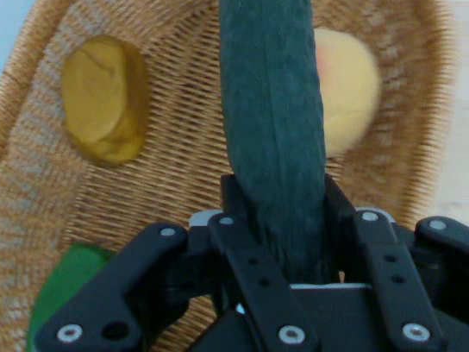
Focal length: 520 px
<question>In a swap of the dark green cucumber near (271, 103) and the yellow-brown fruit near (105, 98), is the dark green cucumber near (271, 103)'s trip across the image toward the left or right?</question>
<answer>left</answer>
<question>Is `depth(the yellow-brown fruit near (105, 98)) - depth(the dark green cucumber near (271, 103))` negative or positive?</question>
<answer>positive</answer>
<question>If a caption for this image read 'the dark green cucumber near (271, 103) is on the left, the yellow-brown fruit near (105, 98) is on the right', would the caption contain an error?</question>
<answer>yes</answer>
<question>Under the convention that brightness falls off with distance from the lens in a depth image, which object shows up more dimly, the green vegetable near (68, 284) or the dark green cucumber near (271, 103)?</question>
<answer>the green vegetable</answer>
